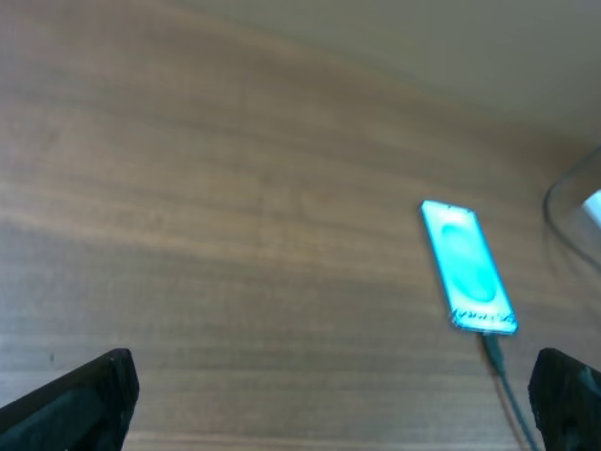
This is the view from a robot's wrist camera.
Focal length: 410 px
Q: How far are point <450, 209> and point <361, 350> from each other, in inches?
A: That's roughly 8.1 inches.
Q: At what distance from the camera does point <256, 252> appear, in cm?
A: Approximately 31.8 centimeters.
